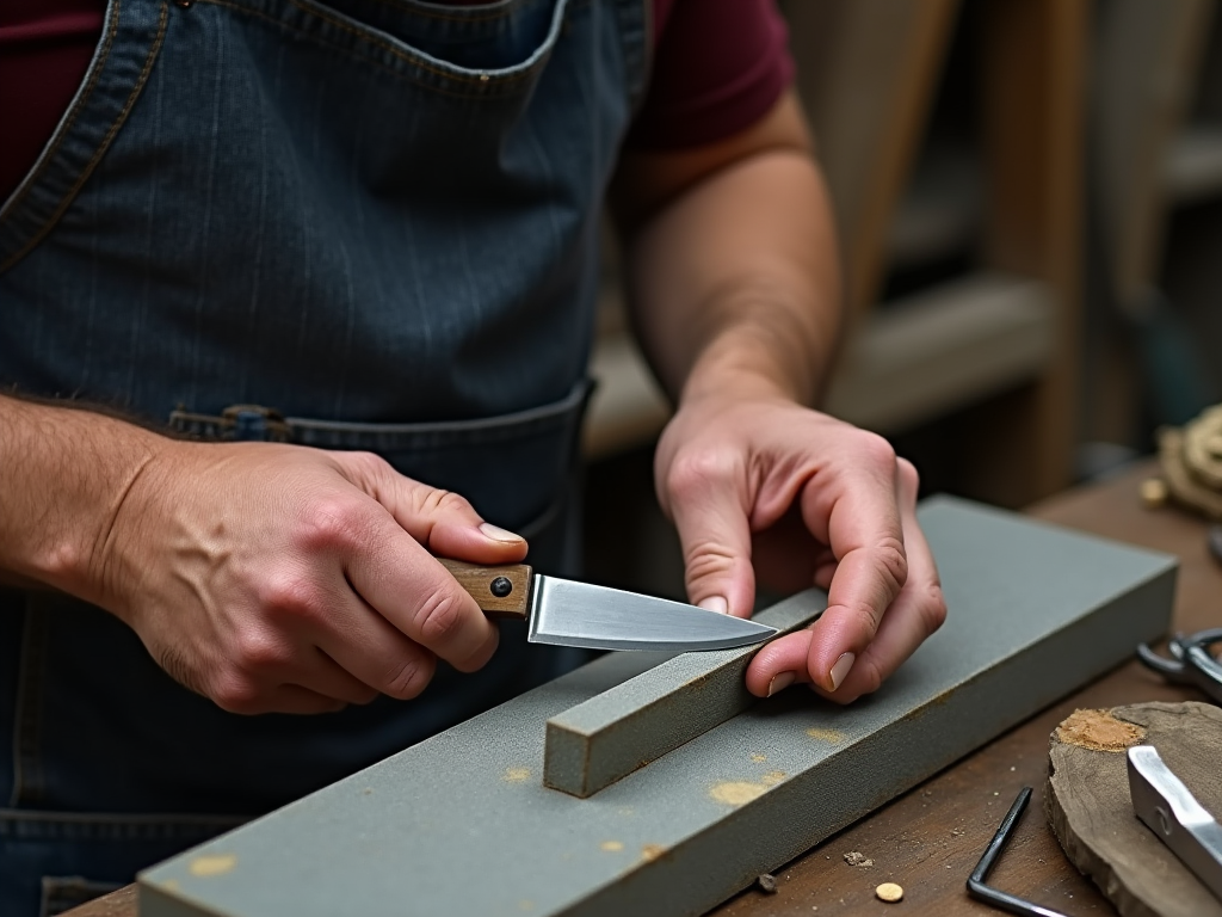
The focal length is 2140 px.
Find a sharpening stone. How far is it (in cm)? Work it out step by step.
Pixel: (658, 709)
Edge pixels: (543, 780), (826, 604)
Size in pixels = sqrt((826 - 543)^2 + (780 - 604)^2) = 333 px
Real size ≈ 10.4 cm
Depth = focal length * real size / size in pixels = 2140 * 10.4 / 333 = 66.8 cm
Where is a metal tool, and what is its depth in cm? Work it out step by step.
Pixel: (600, 614)
Edge pixels: (442, 562), (773, 635)
Size in pixels = sqrt((773 - 442)^2 + (635 - 562)^2) = 339 px
Real size ≈ 11.1 cm
Depth = focal length * real size / size in pixels = 2140 * 11.1 / 339 = 70.1 cm
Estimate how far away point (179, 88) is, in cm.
71.9
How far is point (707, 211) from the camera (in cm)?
96.6
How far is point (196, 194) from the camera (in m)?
0.732
